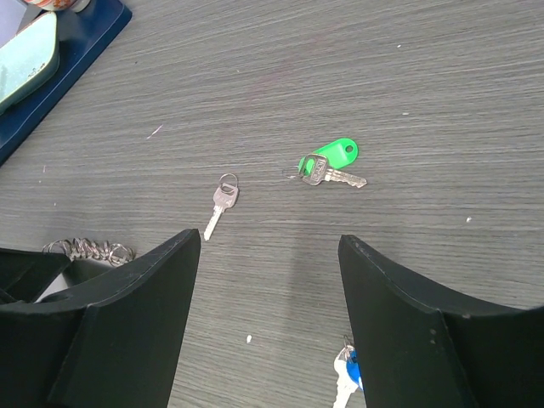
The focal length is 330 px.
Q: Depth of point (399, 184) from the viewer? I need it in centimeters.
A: It's 23.4 cm away.
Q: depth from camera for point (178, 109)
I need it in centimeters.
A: It's roughly 35.5 cm from the lens.
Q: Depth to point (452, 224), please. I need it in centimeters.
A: Roughly 21.2 cm.
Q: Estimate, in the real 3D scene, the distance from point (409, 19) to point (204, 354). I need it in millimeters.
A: Approximately 316 mm.
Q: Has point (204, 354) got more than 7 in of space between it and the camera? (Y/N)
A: Y
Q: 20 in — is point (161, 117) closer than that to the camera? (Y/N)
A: Y
